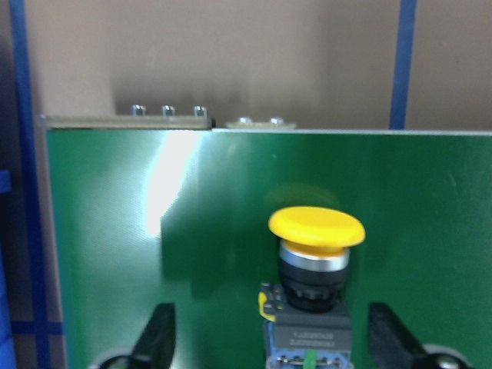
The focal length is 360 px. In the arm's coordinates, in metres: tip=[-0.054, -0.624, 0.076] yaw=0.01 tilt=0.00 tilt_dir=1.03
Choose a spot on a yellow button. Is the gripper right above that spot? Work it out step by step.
Yellow button: pixel (315, 231)
Where the gripper would land: (275, 311)
Offset right in the image ≈ 0.018 m
Offset up in the image ≈ 0.037 m
Image right, in the arm's axes = (cos(yaw), sin(yaw)) = (cos(0.01), sin(0.01)) = (1.000, 0.010)
Image up, in the arm's axes = (-sin(yaw), cos(yaw)) = (-0.010, 1.000)
Move = offset right × image right + offset up × image up = 0.018 × (1.000, 0.010) + 0.037 × (-0.010, 1.000) = (0.018, 0.037) m
Goal = tip + move = (-0.054, -0.624) + (0.018, 0.037) = (-0.036, -0.587) m
Distance to move = √(0.018² + 0.037²) = 0.041 m
Lined up (within 0.02 m)? 0.041 ≥ 0.02, so no
